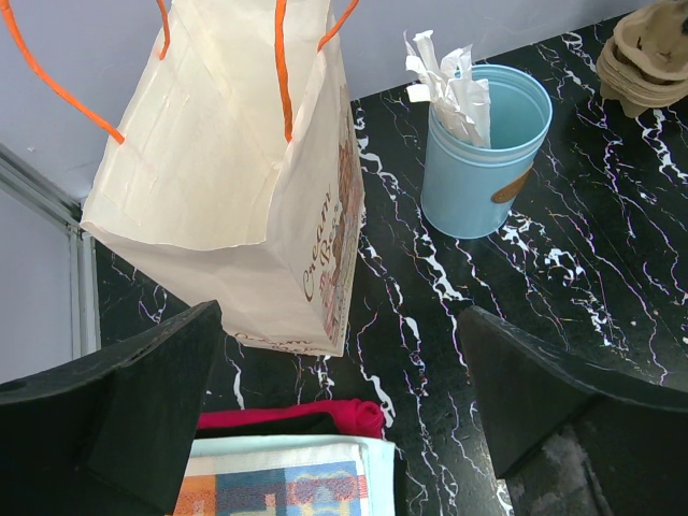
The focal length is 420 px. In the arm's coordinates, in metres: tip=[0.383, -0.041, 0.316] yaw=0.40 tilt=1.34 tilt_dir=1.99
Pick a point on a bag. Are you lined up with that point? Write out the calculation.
Bag: at (238, 214)
Where the gripper would land if it went straight down: (375, 415)
Gap right in the picture ~ -0.134 m
Gap up in the picture ~ 0.190 m
Picture right, in the arm's axes = (cos(yaw), sin(yaw)) = (cos(0.40), sin(0.40)) = (0.921, 0.389)
Picture up, in the arm's axes = (-sin(yaw), cos(yaw)) = (-0.389, 0.921)
Move = gap right * picture right + gap up * picture up = -0.134 * (0.921, 0.389) + 0.190 * (-0.389, 0.921) = (-0.197, 0.123) m
Target = tip + move = (0.383, -0.041) + (-0.197, 0.123) = (0.186, 0.082) m
Distance to move = sqrt((-0.197)**2 + 0.123**2) = 0.232 m
Lined up (within 0.02 m)? 0.232 >= 0.02, so no
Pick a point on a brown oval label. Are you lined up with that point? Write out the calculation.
Brown oval label: at (502, 196)
Where the gripper would land if it went straight down: (375, 415)
Gap right in the picture ~ 0.135 m
Gap up in the picture ~ 0.197 m
Picture right, in the arm's axes = (cos(yaw), sin(yaw)) = (cos(0.40), sin(0.40)) = (0.921, 0.389)
Picture up, in the arm's axes = (-sin(yaw), cos(yaw)) = (-0.389, 0.921)
Move = gap right * picture right + gap up * picture up = 0.135 * (0.921, 0.389) + 0.197 * (-0.389, 0.921) = (0.048, 0.234) m
Target = tip + move = (0.383, -0.041) + (0.048, 0.234) = (0.431, 0.193) m
Distance to move = sqrt(0.048**2 + 0.234**2) = 0.239 m
Lined up (within 0.02 m)? 0.239 >= 0.02, so no
